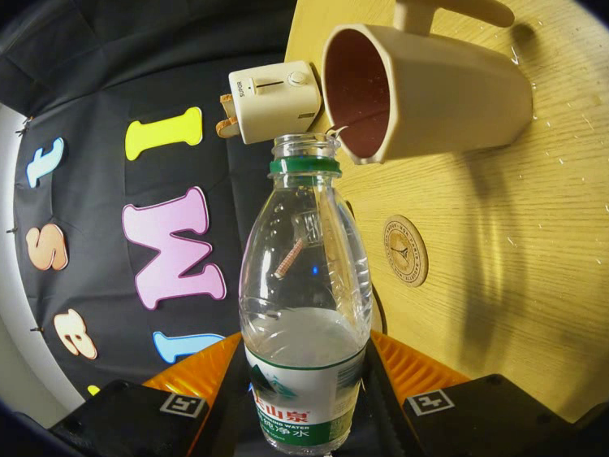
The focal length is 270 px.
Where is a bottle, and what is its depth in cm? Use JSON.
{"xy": [304, 290], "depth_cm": 10.0}
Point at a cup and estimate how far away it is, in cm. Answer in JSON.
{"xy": [427, 95], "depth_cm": 8.4}
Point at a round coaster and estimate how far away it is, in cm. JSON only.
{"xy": [402, 240], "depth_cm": 29.4}
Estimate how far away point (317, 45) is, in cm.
38.6
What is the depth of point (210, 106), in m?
0.776
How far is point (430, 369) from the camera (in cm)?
9.1
